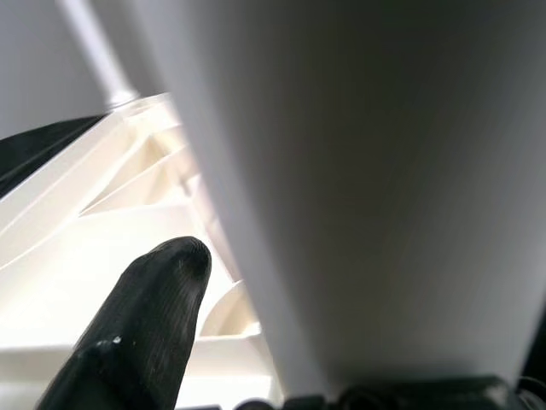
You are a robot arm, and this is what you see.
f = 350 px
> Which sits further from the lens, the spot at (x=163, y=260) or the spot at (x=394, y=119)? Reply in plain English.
My answer is the spot at (x=163, y=260).
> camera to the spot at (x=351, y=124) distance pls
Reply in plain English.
42 millimetres, roughly.
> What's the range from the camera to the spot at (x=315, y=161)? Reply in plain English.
Roughly 45 millimetres.
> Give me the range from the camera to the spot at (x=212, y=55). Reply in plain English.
It's roughly 65 millimetres from the lens.
